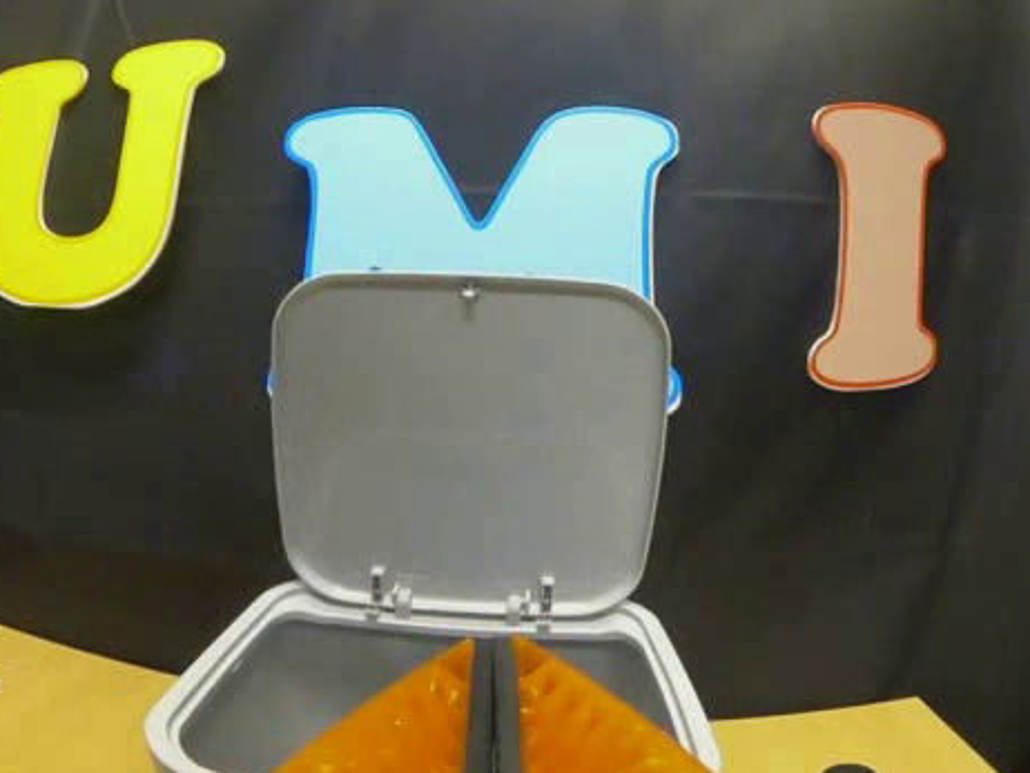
### What's the actual width across the lid? Use metres. Reply in plain English.
It's about 0.195 m across.

